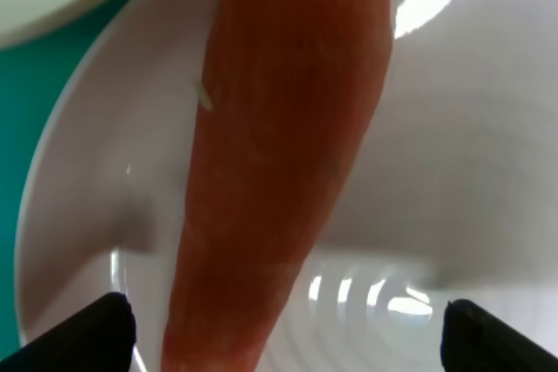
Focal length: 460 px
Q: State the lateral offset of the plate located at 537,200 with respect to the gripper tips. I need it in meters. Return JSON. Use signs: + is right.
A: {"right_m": 0.056}
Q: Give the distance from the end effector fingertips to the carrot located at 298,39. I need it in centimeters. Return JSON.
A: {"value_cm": 5.7}
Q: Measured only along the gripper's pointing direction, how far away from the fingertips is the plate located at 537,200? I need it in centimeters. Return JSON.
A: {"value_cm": 1.6}
